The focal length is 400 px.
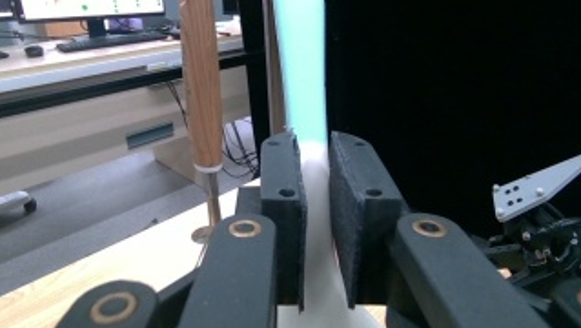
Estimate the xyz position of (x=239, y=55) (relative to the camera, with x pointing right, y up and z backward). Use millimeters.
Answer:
(-194, 410, -1471)

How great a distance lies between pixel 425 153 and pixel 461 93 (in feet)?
0.69

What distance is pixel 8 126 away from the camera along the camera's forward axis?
124.4 centimetres

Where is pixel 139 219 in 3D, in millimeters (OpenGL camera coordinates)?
(-661, -242, -1710)

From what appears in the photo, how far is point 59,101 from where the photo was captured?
104.5cm

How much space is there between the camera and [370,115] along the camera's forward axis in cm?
128.6

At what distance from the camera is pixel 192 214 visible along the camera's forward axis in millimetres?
685

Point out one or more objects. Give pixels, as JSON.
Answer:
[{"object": "spatula", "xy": [299, 62]}]

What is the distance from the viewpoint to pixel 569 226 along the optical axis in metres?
0.32

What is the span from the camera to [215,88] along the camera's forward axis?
0.22 metres

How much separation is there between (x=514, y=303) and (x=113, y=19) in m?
1.94

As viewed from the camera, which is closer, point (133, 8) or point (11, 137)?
point (11, 137)

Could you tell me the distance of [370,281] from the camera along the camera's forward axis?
8.2cm

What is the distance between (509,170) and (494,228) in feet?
0.56

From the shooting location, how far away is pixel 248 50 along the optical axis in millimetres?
1513

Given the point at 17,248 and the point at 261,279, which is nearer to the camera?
the point at 261,279

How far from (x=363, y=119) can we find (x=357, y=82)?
121 mm

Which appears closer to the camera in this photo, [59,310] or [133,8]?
[59,310]
